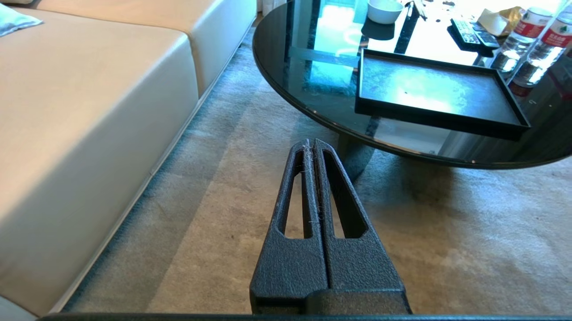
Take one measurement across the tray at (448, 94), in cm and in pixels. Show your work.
True size ≈ 36.2 cm
Endpoints: (358, 79), (519, 107)
Size in pixels = sqrt((519 - 358)^2 + (107 - 79)^2) = 163 px
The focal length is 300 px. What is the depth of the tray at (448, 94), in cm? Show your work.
Depth = focal length * true size / size in pixels = 300 * 36.2 / 163 = 66.6 cm
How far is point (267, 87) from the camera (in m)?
1.443
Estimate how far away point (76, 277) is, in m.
0.629
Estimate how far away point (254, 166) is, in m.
1.096
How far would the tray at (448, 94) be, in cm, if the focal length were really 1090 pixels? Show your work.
Depth = focal length * true size / size in pixels = 1090 * 36.2 / 163 = 242.1 cm
